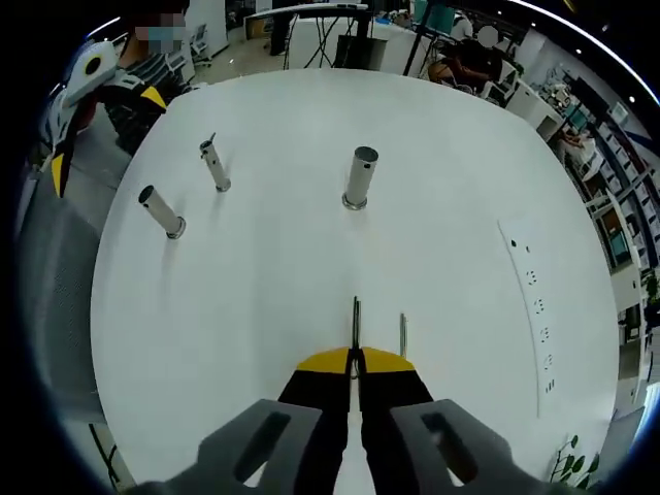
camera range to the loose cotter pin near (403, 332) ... 172mm.
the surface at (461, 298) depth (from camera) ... 191mm.
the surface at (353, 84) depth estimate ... 341mm.
